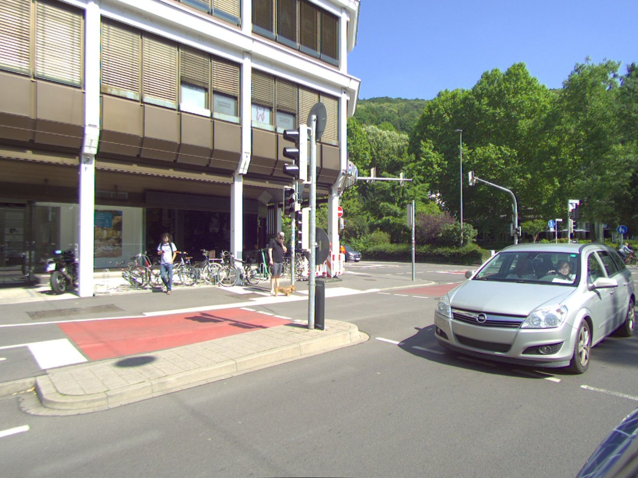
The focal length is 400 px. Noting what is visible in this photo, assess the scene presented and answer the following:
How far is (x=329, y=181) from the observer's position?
1627cm

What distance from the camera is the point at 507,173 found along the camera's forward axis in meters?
67.8

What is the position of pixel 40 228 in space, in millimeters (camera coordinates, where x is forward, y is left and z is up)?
(17465, 12551, 461)

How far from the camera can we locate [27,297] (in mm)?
9936

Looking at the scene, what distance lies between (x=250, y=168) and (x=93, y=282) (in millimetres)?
6397

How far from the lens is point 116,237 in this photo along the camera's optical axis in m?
14.2

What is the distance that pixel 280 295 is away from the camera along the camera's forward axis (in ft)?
37.8

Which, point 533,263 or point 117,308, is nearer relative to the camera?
point 533,263

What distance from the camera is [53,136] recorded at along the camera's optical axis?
9.68m

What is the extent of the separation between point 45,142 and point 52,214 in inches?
192

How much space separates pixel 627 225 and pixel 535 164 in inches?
1674

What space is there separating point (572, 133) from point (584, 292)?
61232 mm

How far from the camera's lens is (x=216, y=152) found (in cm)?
1255

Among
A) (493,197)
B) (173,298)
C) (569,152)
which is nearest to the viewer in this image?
(173,298)

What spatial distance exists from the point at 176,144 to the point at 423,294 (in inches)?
336

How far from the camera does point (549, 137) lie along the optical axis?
5461 centimetres

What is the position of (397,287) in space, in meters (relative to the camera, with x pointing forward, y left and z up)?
(14.08, -2.78, -1.66)

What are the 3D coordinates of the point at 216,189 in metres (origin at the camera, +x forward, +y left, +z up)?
(15.86, 4.13, 1.94)

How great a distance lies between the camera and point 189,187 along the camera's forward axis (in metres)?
15.1

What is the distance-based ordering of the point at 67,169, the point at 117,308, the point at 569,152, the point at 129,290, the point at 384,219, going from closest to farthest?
the point at 117,308
the point at 129,290
the point at 67,169
the point at 384,219
the point at 569,152

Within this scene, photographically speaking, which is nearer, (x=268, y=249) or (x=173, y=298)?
(x=173, y=298)

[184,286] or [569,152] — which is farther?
[569,152]

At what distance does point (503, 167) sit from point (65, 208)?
77677 millimetres
